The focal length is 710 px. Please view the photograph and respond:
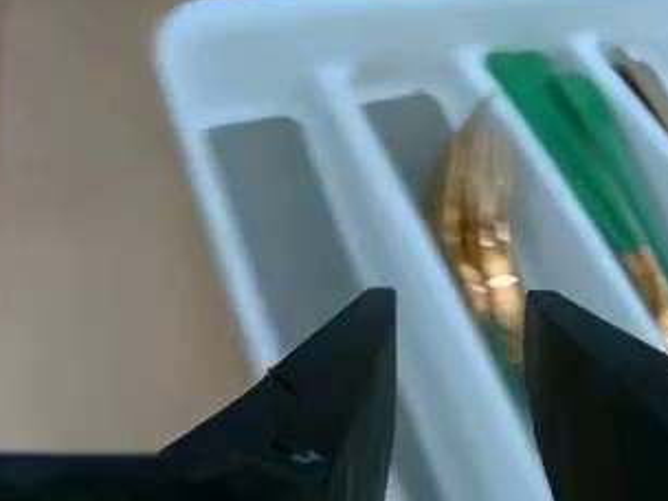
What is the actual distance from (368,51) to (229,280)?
0.095 metres

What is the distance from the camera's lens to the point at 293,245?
229 millimetres

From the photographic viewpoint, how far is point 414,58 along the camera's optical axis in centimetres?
25.7

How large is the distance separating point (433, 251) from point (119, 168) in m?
0.103

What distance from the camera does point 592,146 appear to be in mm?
265

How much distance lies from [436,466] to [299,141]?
11.4 centimetres

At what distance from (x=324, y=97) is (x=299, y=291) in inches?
2.68

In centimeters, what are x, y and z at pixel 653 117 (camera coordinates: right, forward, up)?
(13.8, 29.6, 5.7)

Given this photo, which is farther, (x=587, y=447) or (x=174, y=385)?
(x=174, y=385)

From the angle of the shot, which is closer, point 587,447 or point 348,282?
point 587,447

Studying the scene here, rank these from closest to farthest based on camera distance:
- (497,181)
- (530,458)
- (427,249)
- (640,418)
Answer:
(640,418)
(530,458)
(427,249)
(497,181)

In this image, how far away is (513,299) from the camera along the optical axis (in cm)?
22.3

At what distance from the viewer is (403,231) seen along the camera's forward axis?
217mm

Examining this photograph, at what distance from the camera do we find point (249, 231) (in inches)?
8.92

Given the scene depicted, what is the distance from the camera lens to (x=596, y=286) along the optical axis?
0.744ft

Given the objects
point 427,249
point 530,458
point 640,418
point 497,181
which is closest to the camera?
point 640,418

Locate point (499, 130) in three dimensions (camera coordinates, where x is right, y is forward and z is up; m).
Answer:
(0.060, 0.251, 0.043)

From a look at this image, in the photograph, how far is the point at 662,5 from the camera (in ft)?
0.952

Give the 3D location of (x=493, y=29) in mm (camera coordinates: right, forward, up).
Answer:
(60, 261, 84)

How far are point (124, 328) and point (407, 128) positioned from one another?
0.120m

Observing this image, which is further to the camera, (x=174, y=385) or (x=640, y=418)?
(x=174, y=385)

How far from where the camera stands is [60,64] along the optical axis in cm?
23.8

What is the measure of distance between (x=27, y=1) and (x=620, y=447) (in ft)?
0.795
